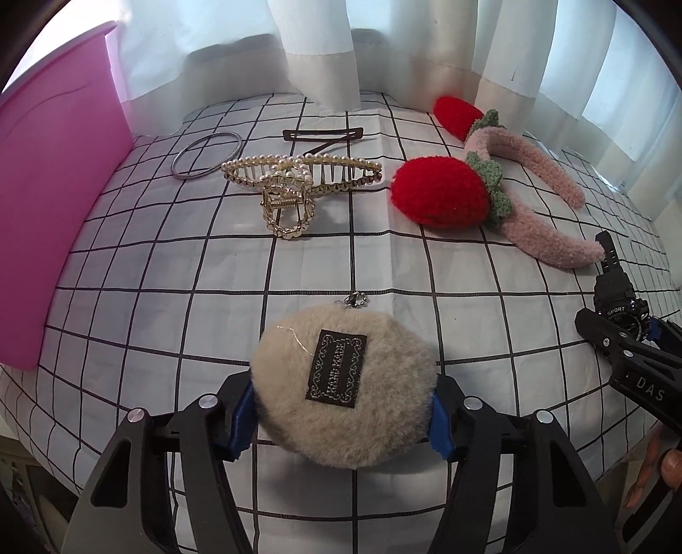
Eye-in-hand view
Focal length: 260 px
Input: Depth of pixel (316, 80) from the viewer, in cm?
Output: Estimated at 20.2 cm.
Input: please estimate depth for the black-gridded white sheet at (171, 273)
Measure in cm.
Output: Approximately 14.5 cm.
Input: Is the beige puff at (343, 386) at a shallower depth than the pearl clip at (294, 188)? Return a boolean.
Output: true
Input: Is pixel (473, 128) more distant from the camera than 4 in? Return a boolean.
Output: true
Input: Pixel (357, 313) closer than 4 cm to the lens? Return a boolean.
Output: false
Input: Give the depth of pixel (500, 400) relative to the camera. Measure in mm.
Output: Depth: 115 mm.
